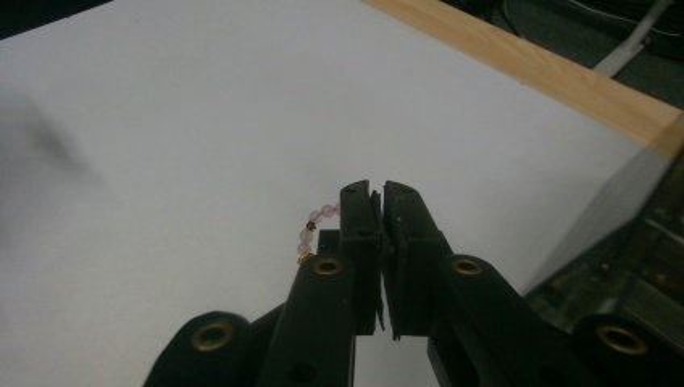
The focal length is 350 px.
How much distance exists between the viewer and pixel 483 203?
0.800ft

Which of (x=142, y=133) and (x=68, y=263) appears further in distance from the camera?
(x=142, y=133)

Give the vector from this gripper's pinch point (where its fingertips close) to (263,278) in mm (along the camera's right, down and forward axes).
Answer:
(-56, 45, 102)

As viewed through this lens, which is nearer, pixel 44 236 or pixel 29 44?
pixel 44 236

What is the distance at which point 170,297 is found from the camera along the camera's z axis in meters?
0.207

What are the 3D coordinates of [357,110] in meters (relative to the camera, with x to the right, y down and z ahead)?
(0.013, -0.070, 0.296)

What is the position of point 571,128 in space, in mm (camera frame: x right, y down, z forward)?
(187, -53, 283)

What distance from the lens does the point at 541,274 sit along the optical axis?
214mm

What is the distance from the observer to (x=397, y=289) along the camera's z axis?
79 millimetres

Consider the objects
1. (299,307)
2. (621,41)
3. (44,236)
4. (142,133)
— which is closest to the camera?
(299,307)

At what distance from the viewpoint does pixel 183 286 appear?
0.692 feet

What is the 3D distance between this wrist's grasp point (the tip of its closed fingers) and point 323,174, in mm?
149

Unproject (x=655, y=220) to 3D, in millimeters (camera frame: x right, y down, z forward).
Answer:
(105, 9, 116)

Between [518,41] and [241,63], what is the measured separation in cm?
29.8

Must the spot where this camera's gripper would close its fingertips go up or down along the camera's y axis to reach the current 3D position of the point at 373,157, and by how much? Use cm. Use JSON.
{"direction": "up", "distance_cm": 3.4}

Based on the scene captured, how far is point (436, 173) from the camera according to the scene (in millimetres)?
259

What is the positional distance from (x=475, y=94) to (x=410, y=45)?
87mm

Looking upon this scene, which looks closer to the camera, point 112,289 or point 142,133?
point 112,289

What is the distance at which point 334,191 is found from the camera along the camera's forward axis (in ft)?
0.820

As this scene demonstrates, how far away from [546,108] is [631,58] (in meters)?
1.466

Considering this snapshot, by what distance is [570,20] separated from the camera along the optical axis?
4.856ft

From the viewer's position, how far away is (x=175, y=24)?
1.215 ft

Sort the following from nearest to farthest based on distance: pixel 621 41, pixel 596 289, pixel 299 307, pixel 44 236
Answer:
pixel 299 307, pixel 596 289, pixel 44 236, pixel 621 41

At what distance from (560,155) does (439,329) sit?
9.88 inches

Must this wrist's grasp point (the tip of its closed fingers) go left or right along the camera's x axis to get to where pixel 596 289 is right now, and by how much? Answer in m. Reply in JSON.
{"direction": "right", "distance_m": 0.089}

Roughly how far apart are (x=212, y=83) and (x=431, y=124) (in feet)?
0.650

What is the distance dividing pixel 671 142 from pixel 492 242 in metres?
0.193
